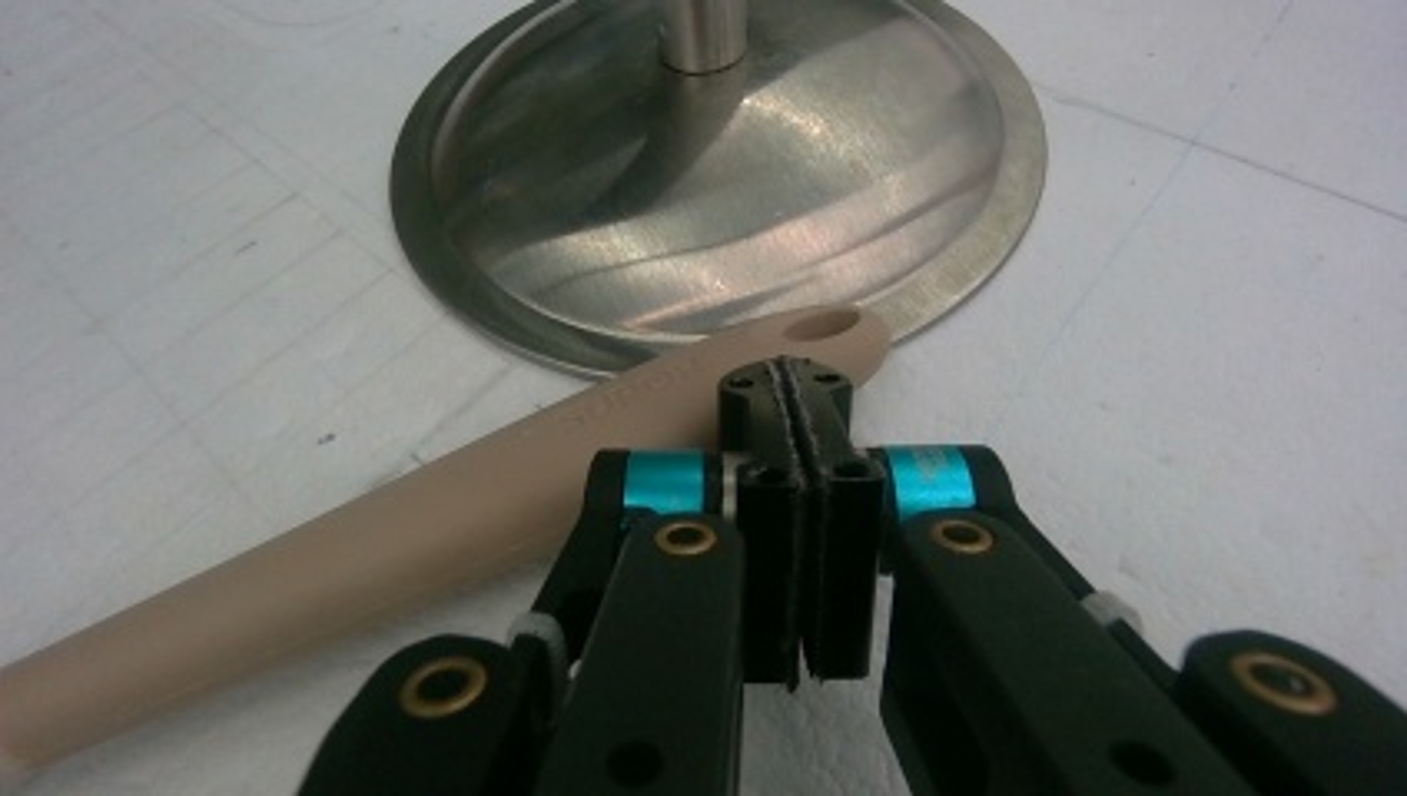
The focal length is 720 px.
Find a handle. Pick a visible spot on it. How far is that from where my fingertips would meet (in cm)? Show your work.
Where the fingertips would meet: at (759, 439), depth: about 11.2 cm
Handle: at (330, 562), depth: about 8.3 cm
Forward = object depth - fingertip depth = 8.3 - 11.2 = -2.9 cm
Right of the fingertips: about -5.2 cm
Down from the fingertips: about 1.3 cm
Straight-line distance = sqrt(forward^2 + right^2 + down^2) = sqrt((-2.9)^2 + (-5.2)^2 + 1.3^2) = 6.1 cm
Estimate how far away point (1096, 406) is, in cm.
12.1
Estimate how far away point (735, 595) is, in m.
0.056
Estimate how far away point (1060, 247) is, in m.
0.141
